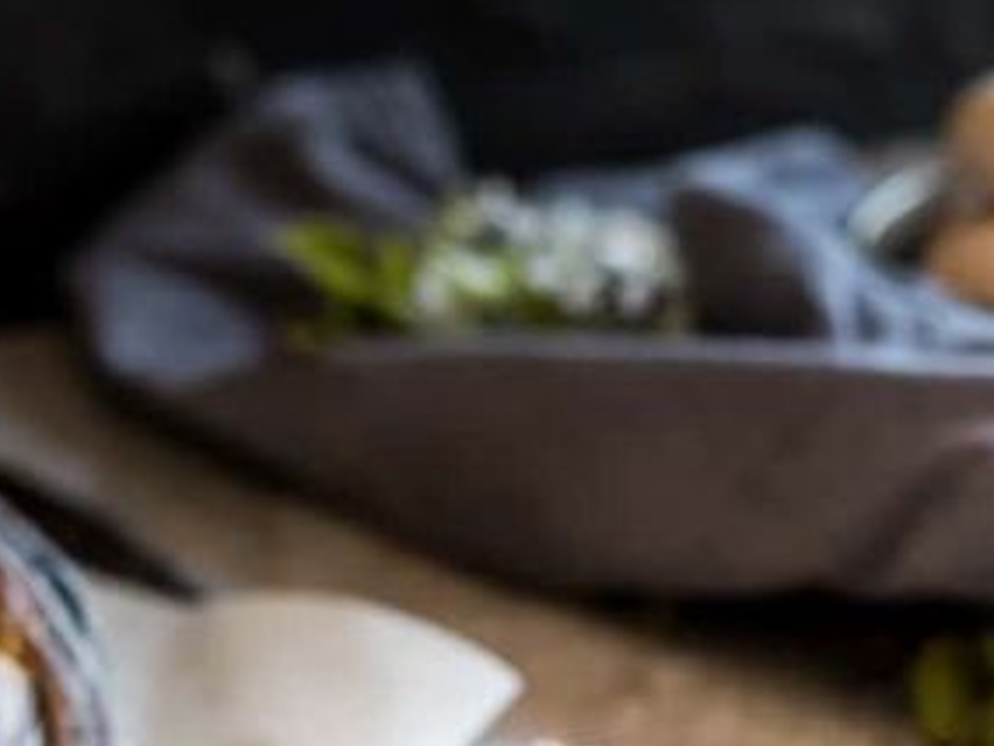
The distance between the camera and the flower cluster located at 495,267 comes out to 90.8cm.
